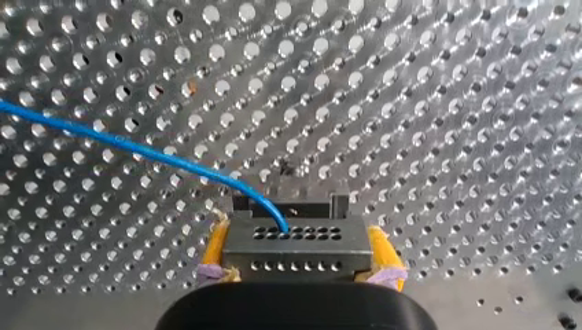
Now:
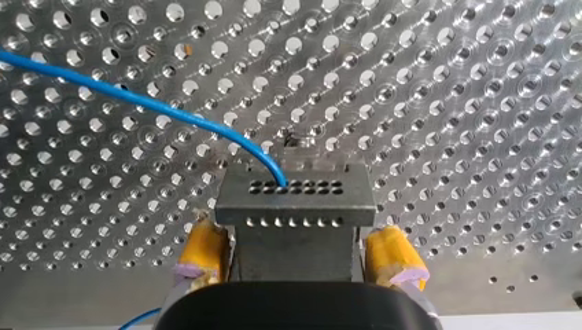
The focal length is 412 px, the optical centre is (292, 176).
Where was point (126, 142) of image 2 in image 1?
[136, 171]
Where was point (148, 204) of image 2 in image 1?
[154, 229]
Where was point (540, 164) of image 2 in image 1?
[517, 190]
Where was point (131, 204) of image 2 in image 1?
[138, 229]
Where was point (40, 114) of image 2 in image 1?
[57, 146]
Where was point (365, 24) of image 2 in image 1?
[352, 64]
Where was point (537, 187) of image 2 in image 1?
[516, 212]
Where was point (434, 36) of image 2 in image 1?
[414, 75]
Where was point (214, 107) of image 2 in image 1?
[217, 139]
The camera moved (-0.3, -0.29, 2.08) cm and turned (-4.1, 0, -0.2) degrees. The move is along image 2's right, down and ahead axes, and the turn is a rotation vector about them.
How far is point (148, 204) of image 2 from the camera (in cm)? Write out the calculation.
In image 1: (154, 229)
Lens distortion: small
Corrected for the turn = (154, 229) rotated by (4.1, 0, 0.2) degrees = (155, 199)
Parallax in x = 155 - 148 = 7 px, too small to triangulate
Depth ~ 27.9 cm
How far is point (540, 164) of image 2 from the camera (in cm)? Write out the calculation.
In image 1: (517, 190)
Lens distortion: small
Corrected for the turn = (517, 190) rotated by (4.1, 0, 0.2) degrees = (517, 161)
Parallax in x = 517 - 540 = -23 px
Pixels from centre = 517 - 292 = 225 px
Depth = (focal length * move right - pixels from centre * move ahead) / parallax = (412 * (-0.3) - 225 * 2.08) / (-23) = (-123.6 - 468) / (-23) = -591.6 / (-23) = 25.7 cm
